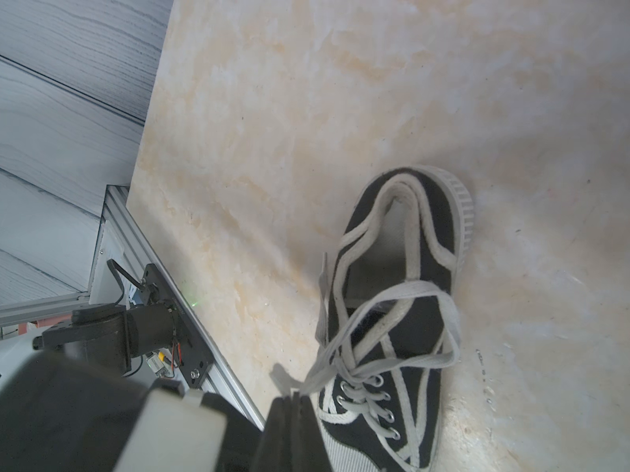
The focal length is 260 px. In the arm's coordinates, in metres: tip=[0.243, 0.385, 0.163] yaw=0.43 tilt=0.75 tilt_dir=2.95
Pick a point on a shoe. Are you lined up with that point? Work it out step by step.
Shoe: pixel (389, 317)
Going straight down, the gripper lands at: (367, 340)
Error right in the picture ≈ 0.012 m
Error up in the picture ≈ 0.015 m
Picture right, in the arm's axes = (cos(yaw), sin(yaw)) = (cos(0.43), sin(0.43)) = (0.909, 0.417)
Picture up, in the arm's axes = (-sin(yaw), cos(yaw)) = (-0.417, 0.909)
Move = error right × picture right + error up × picture up = 0.012 × (0.909, 0.417) + 0.015 × (-0.417, 0.909) = (0.005, 0.019) m
Target = tip + move = (0.243, 0.385) + (0.005, 0.019) = (0.248, 0.404) m
Length of the move = √(0.005² + 0.019²) = 0.01965 m
Lined up (within 0.02 m)? 0.01965 < 0.02, so yes
